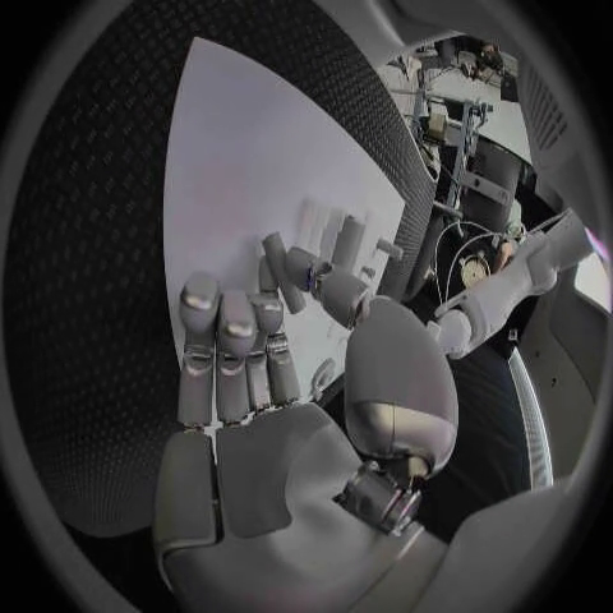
I'm trying to tell which is farther from the camera, the point at (391, 169) or the point at (178, 335). Tell me briefly.
Probably the point at (391, 169).
Quick one: the point at (327, 236) or the point at (222, 185), which is farther out from the camera? Tell me briefly.
The point at (327, 236) is farther.
What's the spatial distance between the point at (222, 185) and the point at (397, 220)? Tell me briefly.
Roughly 33.2 centimetres.
Distance of the point at (341, 141) from the lens? Tell me briefly.
Roughly 13.8 centimetres.
